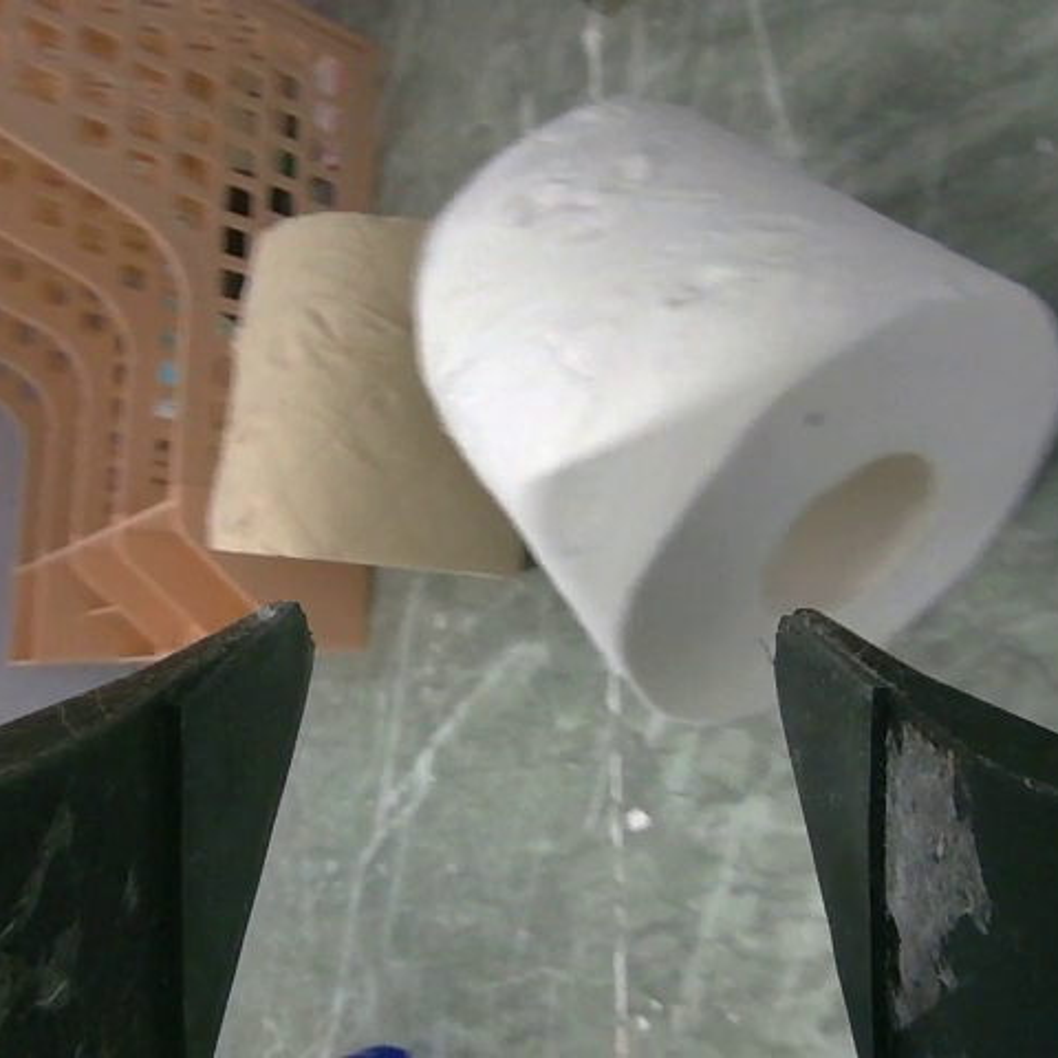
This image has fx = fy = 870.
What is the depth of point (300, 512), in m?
0.255
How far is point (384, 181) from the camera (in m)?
0.436
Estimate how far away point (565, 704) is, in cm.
30.1
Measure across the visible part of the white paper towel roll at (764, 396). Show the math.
Actual size ≈ 13.9 cm
Endpoints: (567, 115), (917, 613)
Size in pixels = sqrt((917 - 567)^2 + (613 - 115)^2) = 609 px
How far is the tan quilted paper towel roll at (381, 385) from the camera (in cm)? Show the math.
Actual size ≈ 10.4 cm
Endpoints: (364, 562), (398, 220)
Size in pixels = sqrt((398 - 364)^2 + (562 - 220)^2) = 344 px
Depth = focal length * actual size / size in pixels = 870 * 10.4 / 344 = 26.3 cm
